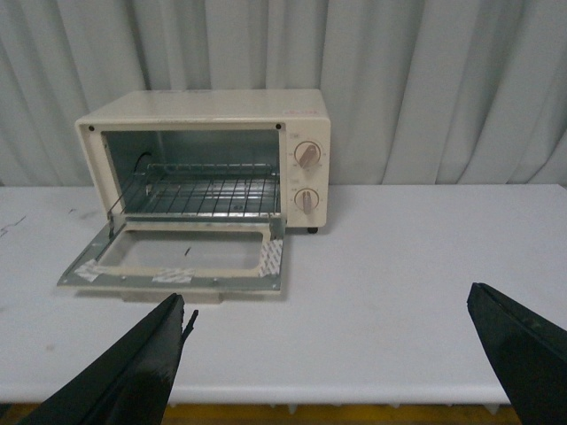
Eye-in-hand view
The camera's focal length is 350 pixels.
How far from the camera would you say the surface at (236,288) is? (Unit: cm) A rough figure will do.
41 centimeters

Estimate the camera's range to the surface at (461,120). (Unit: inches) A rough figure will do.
27 inches

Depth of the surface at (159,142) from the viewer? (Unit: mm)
663 millimeters

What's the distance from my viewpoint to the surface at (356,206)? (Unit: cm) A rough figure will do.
70 centimeters

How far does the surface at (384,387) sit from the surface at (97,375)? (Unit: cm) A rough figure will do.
35 centimeters

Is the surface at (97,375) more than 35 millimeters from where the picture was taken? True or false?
True

